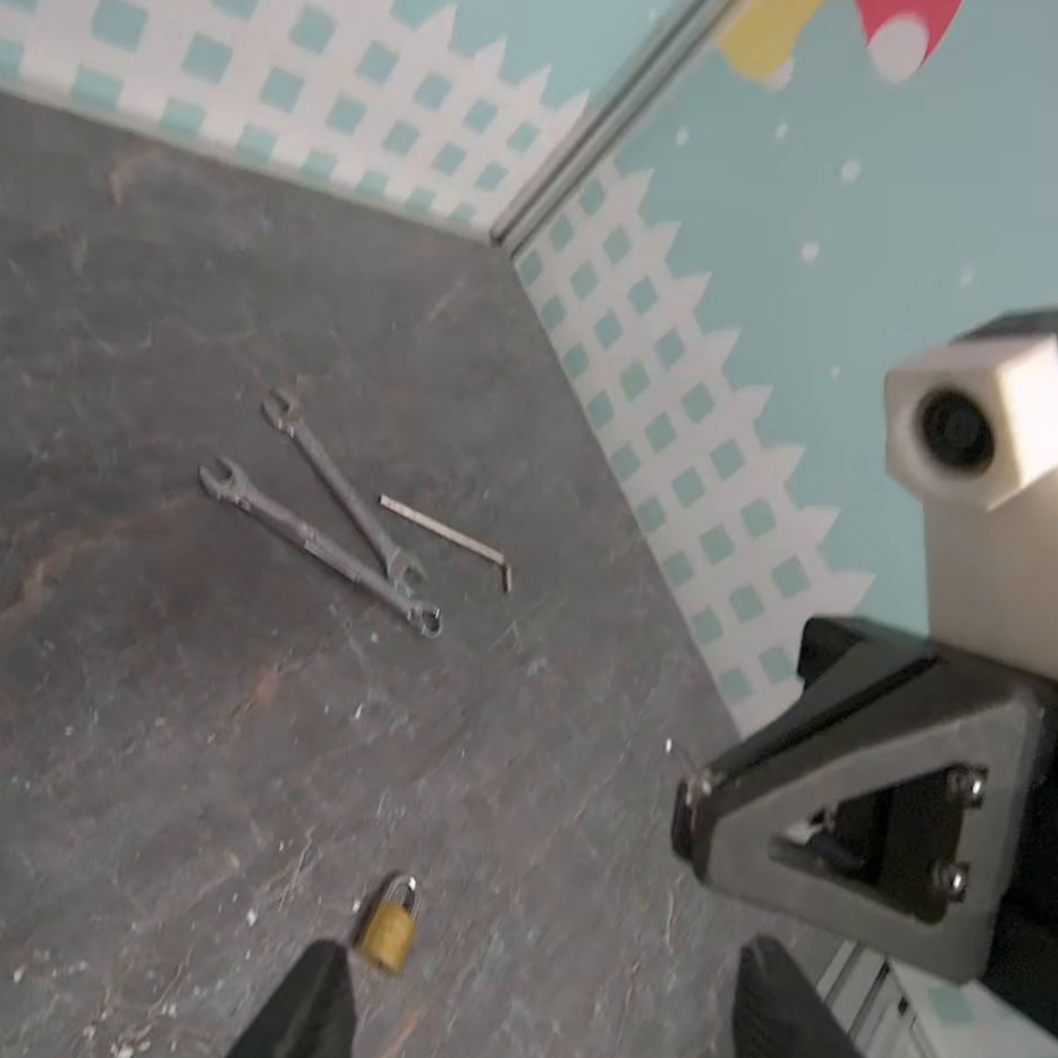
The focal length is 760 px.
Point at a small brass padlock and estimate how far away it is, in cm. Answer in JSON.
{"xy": [391, 927], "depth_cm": 36.9}
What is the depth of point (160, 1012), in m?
0.301
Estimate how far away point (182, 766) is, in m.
0.350
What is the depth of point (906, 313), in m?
0.621
